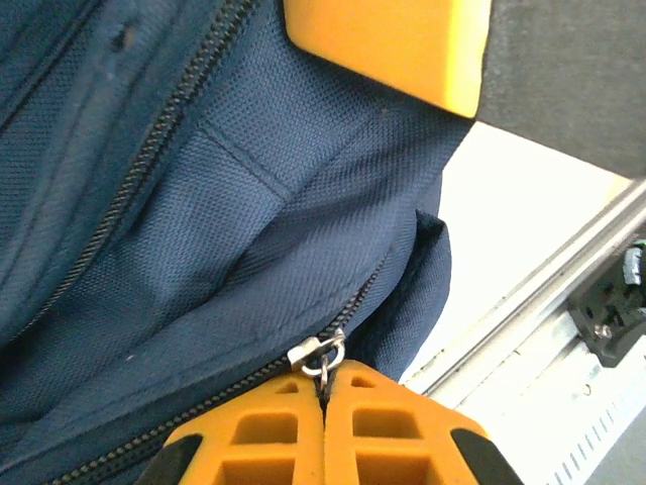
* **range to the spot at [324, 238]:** 3.3 inches.
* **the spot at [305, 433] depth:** 2.5 inches.
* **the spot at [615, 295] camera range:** 13.7 inches.
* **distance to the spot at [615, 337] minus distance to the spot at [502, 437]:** 1.9 inches.
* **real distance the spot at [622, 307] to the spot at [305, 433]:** 15.4 inches.
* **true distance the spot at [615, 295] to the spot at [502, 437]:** 6.7 inches.
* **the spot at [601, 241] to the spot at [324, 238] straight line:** 15.0 inches.
